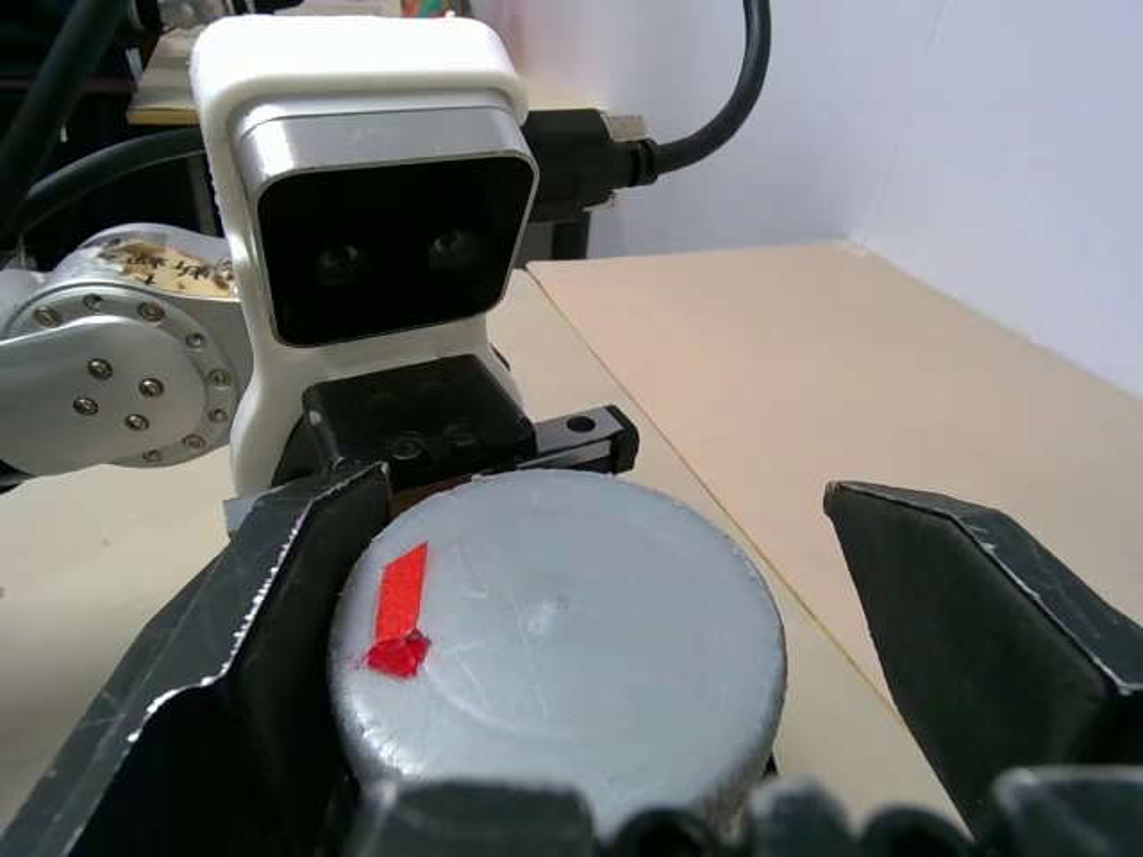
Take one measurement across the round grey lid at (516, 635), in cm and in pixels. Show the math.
Real size: about 4.6 cm
Edge pixels: (342, 600), (783, 690)
Size in the image = sqrt((783 - 342)^2 + (690 - 600)^2) = 450 px
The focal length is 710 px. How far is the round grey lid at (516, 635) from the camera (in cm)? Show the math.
Depth = focal length * real size / size in the image = 710 * 4.6 / 450 = 7.3 cm
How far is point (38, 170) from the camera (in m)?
0.12
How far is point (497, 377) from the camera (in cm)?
14.6
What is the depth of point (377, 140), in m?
0.10
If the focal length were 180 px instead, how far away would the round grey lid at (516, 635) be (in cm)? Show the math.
Depth = focal length * real size / size in the image = 180 * 4.6 / 450 = 1.8 cm
